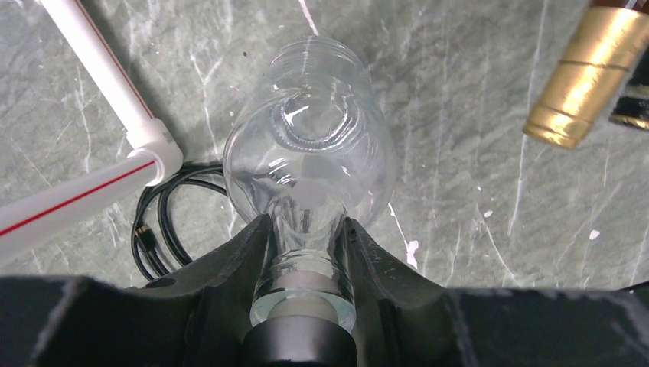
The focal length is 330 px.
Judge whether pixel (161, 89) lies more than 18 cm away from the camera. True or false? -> true
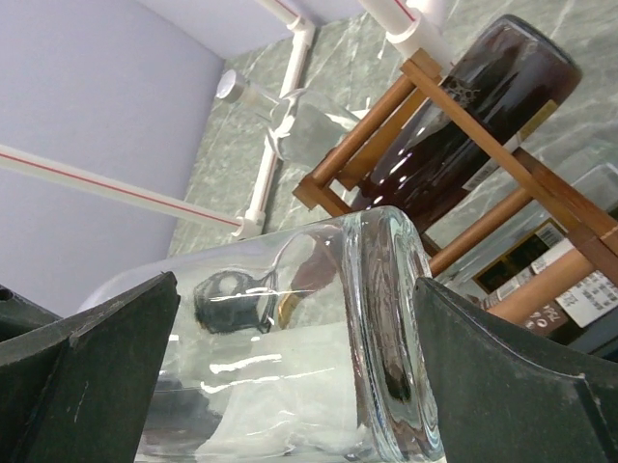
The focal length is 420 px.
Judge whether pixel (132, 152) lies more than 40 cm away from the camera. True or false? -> true
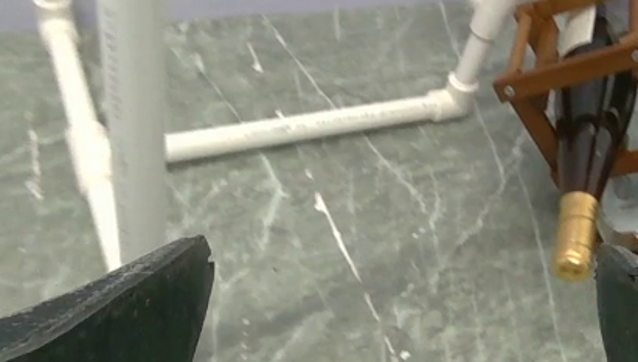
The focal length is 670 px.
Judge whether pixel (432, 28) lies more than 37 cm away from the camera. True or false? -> true
